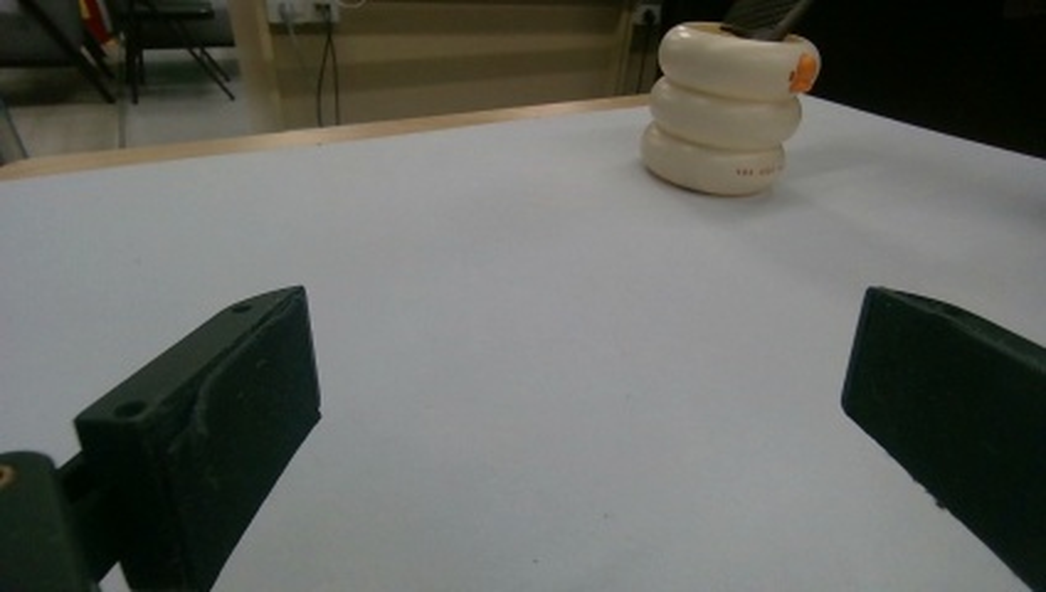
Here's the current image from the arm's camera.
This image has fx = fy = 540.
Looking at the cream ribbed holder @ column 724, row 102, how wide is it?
I'd put it at 9.7 centimetres.
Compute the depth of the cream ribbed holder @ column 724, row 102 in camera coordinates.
It's 34.1 centimetres away.
